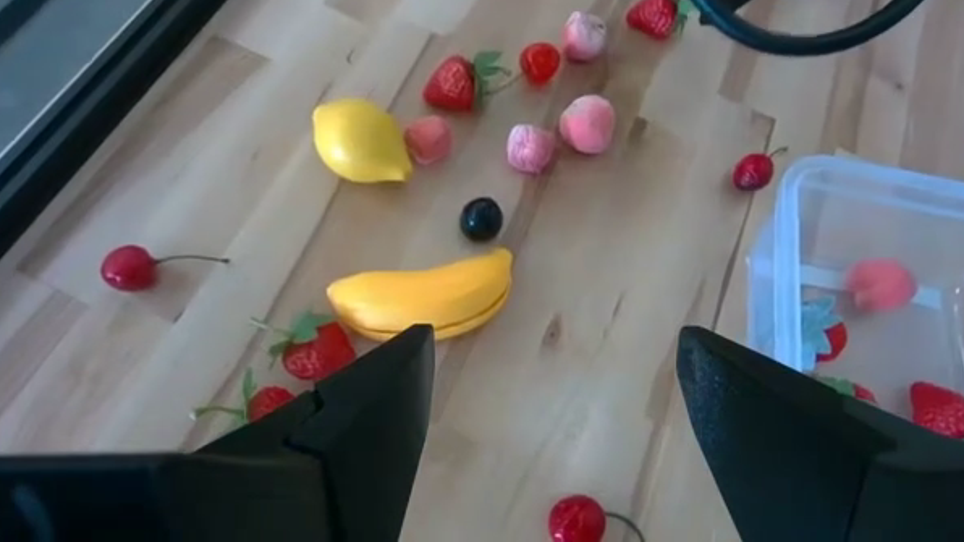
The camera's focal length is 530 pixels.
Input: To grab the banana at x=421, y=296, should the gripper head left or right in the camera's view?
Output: left
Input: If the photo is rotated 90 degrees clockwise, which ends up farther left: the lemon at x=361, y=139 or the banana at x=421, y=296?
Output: the banana
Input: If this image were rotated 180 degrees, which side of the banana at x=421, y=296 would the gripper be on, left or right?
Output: left
